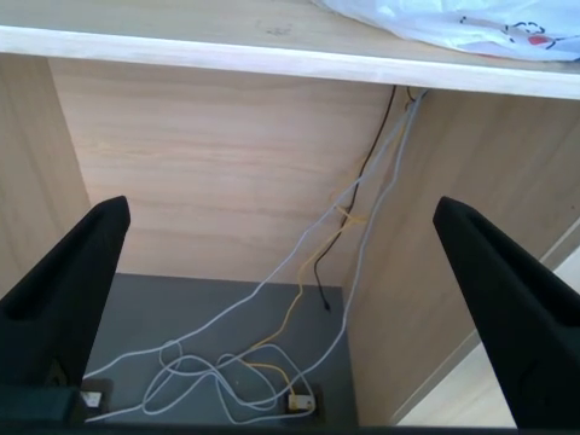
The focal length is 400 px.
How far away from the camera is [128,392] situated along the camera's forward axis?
3.233ft

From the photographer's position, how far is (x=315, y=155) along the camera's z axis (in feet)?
3.04

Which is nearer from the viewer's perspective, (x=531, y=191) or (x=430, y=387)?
(x=531, y=191)

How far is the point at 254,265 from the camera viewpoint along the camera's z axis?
3.952 ft

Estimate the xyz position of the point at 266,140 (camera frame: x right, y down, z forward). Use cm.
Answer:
(-5.5, -17.1, 89.4)

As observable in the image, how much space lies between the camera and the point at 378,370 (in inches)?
36.83

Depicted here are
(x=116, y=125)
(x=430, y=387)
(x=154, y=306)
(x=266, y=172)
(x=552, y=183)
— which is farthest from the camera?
(x=154, y=306)

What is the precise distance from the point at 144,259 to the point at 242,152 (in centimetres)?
50.0

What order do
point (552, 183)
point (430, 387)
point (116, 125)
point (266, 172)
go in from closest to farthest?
point (552, 183) < point (430, 387) < point (116, 125) < point (266, 172)

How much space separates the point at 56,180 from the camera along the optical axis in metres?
0.80

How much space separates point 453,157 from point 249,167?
0.45 m

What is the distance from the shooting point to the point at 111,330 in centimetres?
107.4

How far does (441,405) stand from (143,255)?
85.6 cm

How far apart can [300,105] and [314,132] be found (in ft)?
0.25

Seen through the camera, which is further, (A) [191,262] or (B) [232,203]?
(A) [191,262]

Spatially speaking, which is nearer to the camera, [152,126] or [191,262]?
[152,126]

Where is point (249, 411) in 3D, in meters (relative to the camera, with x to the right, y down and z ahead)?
(-0.106, 0.502, 1.009)

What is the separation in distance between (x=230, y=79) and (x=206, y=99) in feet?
0.22

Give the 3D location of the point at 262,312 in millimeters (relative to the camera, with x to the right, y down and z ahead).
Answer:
(-84, 286, 1183)

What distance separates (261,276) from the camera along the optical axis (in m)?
1.25

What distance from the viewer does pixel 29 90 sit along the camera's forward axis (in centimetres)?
68.5

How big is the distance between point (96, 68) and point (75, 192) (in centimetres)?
30.3

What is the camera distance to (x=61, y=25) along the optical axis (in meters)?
0.34
